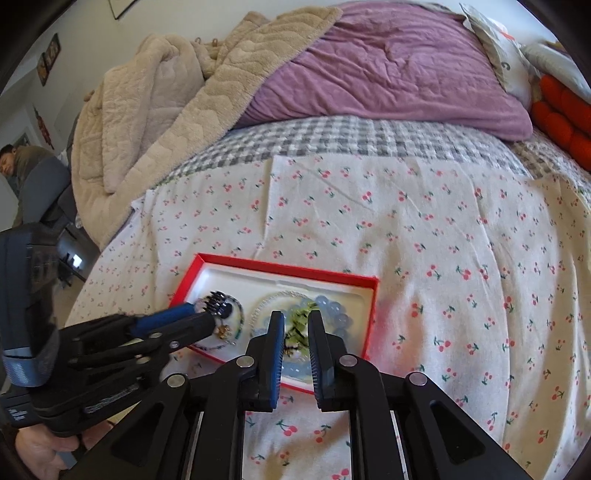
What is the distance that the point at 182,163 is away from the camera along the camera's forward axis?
44.5cm

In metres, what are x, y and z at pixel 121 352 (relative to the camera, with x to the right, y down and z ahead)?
(-0.096, 0.050, 0.090)

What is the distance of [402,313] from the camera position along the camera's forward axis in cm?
18.6

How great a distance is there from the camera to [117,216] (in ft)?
1.464

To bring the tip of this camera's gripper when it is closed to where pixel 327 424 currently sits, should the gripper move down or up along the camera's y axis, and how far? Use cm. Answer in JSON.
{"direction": "down", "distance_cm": 9.6}

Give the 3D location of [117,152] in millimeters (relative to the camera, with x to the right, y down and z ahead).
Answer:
(-532, -319, 464)

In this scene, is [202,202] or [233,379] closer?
[233,379]

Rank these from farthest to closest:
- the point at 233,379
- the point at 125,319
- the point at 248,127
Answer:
the point at 248,127 > the point at 125,319 > the point at 233,379

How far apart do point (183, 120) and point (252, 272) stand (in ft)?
1.757

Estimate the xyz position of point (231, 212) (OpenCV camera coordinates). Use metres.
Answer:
(-0.095, -0.069, 0.321)

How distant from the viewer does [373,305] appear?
0.155 meters

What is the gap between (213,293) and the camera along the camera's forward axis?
19.2 cm

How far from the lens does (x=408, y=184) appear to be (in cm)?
25.5

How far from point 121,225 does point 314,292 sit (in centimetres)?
54.6

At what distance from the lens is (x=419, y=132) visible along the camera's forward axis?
0.318 metres

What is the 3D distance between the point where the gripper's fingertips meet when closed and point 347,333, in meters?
0.052

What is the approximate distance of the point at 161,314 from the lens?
6.01 inches

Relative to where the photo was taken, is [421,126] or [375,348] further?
[421,126]

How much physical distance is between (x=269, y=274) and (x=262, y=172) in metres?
0.184

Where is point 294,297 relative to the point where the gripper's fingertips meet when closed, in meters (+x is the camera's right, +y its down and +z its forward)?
(-0.002, -0.005, 0.059)

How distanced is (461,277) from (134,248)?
0.533 metres

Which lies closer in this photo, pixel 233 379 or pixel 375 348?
pixel 233 379

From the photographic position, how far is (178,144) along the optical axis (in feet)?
1.511

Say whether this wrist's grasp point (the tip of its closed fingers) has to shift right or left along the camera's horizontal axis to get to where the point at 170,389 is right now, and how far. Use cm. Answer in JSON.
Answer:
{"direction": "left", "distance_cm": 4.0}

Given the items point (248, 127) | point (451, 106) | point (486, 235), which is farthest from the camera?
point (248, 127)

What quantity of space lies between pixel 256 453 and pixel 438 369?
17.0cm

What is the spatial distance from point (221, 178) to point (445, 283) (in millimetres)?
343
